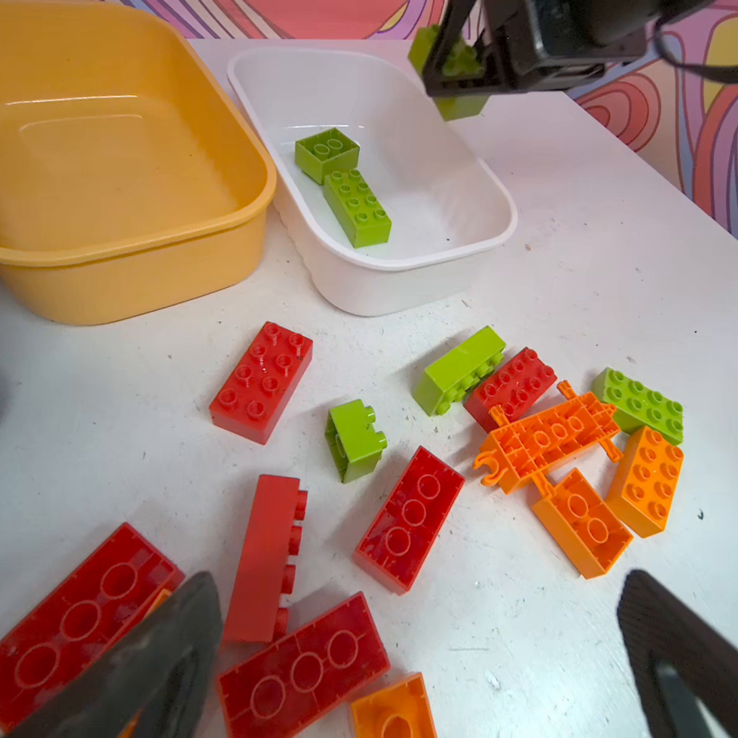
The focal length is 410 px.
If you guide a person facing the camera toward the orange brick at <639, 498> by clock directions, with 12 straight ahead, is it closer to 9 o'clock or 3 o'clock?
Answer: 9 o'clock.
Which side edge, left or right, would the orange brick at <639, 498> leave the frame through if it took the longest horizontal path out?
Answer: Left.
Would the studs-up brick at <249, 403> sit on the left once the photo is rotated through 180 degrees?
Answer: No.
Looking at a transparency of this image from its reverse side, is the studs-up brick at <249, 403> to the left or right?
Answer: Right.
